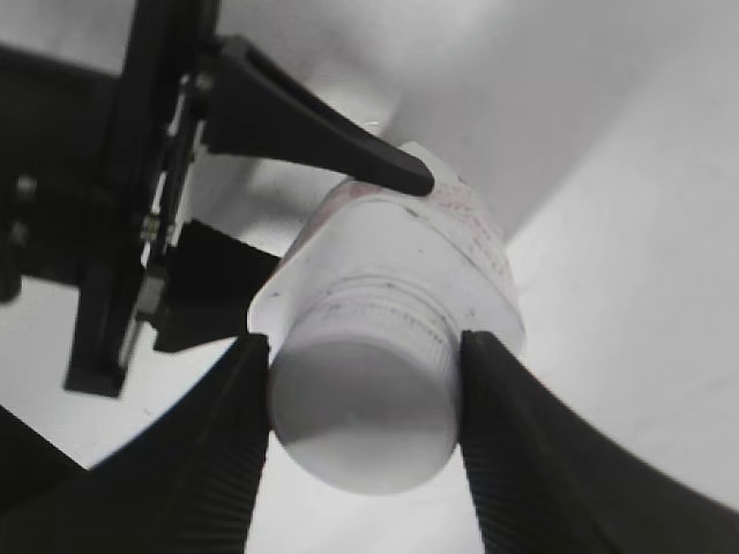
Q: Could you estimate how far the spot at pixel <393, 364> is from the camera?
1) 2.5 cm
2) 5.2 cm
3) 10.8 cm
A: 3
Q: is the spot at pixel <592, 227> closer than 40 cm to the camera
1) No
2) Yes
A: 2
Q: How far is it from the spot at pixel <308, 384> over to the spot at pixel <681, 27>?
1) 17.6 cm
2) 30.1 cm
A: 1
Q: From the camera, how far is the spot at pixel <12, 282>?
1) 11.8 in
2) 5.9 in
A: 2
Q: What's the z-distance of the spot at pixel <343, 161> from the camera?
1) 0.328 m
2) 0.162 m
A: 2
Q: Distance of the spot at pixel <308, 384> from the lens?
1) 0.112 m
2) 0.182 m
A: 1
